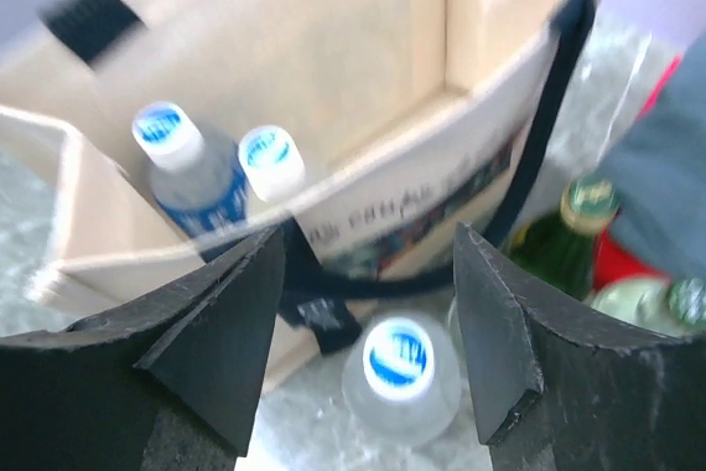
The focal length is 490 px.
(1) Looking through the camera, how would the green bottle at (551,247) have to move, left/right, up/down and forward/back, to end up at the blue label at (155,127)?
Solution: Left: 23.0 centimeters, up: 7.1 centimeters, back: 2.6 centimeters
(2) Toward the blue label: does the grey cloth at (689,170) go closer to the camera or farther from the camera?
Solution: Closer
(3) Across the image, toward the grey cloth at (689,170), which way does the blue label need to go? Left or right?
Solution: Right
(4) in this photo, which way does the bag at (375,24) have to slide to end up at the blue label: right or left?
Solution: Left
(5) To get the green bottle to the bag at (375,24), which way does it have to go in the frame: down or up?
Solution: Up
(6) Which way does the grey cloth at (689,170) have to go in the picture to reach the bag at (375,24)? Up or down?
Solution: Up
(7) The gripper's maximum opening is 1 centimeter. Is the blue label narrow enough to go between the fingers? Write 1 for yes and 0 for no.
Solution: 0
